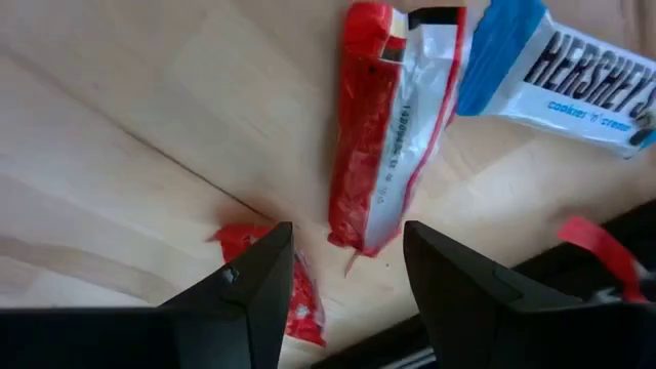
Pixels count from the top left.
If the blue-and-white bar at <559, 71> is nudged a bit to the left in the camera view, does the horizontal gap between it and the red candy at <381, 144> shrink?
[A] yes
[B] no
[A]

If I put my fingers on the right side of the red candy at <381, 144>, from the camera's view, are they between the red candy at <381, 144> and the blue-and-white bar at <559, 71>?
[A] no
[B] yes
[B]

